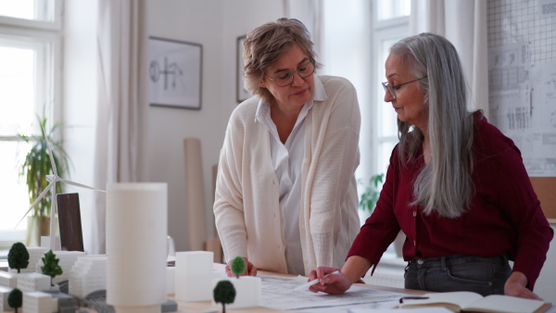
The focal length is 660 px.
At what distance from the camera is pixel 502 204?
5.74 feet

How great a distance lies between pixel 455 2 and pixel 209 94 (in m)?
2.29

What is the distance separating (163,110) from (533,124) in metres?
2.63

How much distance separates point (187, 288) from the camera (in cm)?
158

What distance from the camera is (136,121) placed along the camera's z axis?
4398 mm

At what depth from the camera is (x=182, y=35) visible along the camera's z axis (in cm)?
487

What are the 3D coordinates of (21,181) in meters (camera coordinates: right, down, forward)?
(-1.67, 0.17, 4.27)

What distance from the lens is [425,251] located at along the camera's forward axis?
6.08 ft

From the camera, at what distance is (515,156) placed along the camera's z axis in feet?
5.83

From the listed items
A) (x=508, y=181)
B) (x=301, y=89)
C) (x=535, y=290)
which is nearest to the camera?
(x=508, y=181)

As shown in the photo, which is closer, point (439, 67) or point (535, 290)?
point (439, 67)

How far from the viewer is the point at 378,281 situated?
385 centimetres

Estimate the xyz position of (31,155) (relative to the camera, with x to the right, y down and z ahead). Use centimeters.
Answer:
(-156, -1, 416)

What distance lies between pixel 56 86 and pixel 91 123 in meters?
0.42

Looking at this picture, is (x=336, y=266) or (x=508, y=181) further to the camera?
(x=336, y=266)

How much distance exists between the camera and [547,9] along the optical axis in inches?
119

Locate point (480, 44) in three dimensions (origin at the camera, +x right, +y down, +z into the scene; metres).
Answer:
(0.97, -0.54, 3.16)

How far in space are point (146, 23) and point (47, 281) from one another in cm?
313

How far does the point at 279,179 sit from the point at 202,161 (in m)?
2.70

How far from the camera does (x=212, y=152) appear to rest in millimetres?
5027

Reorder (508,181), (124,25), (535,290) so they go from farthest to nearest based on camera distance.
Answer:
(124,25)
(535,290)
(508,181)

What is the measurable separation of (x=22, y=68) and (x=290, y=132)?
2.82m

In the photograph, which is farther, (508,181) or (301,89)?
(301,89)
